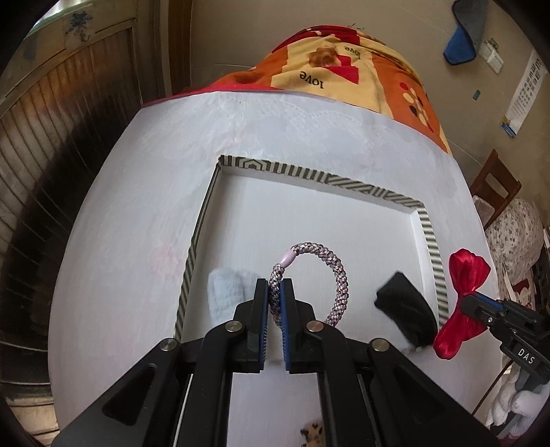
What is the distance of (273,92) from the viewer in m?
0.315

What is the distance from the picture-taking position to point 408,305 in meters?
0.205

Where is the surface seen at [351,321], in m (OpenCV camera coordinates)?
(0.089, 0.105, 0.217)

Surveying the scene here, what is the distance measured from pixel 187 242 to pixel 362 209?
0.247 m

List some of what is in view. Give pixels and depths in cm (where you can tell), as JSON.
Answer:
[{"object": "black scrunchie", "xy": [405, 314], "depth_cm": 20.6}, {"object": "striped-rim tray", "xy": [434, 247], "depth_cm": 25.8}, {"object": "braided hair tie", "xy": [320, 275]}, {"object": "pale blue fuzzy scrunchie", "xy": [225, 292], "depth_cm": 17.0}]

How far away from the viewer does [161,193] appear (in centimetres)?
25.0

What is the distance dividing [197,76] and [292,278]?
0.721 m

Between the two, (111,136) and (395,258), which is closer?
(395,258)

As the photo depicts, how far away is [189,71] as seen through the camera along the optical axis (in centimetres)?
52.3

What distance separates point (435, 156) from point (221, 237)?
487mm

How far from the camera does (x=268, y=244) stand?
245 millimetres

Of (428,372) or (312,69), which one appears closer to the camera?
(428,372)

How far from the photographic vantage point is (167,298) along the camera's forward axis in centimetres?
19.4

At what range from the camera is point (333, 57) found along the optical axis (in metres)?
0.377

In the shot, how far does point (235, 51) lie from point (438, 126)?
65.6 cm

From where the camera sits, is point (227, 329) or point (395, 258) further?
point (395, 258)

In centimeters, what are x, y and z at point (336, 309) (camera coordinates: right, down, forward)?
(4.0, 5.1, 12.6)

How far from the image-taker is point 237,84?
30.5 centimetres
